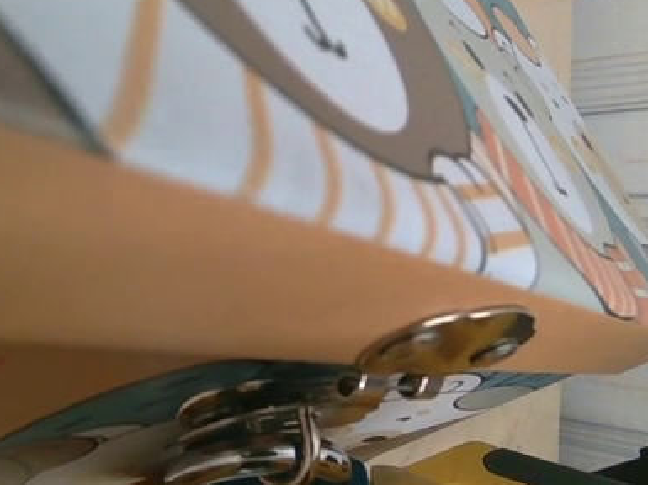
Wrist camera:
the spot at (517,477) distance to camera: 11.9 centimetres
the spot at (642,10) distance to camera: 58.3 centimetres
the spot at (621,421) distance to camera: 61.2 centimetres
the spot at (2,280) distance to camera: 3.5 centimetres
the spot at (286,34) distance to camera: 4.6 centimetres
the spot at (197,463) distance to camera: 7.4 centimetres
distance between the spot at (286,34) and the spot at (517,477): 10.0 centimetres
